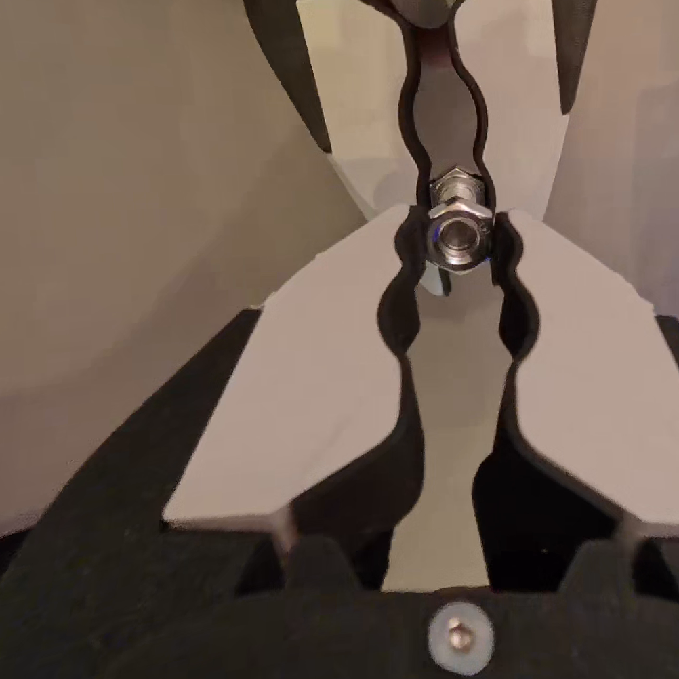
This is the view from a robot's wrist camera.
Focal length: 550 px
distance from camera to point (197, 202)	29.2 cm
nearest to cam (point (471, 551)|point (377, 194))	Point (377, 194)
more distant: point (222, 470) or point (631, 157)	Point (631, 157)
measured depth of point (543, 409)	7.3 cm
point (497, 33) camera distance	12.8 cm
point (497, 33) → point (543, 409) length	10.6 cm
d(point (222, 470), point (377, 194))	10.2 cm
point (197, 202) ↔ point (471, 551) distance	21.4 cm
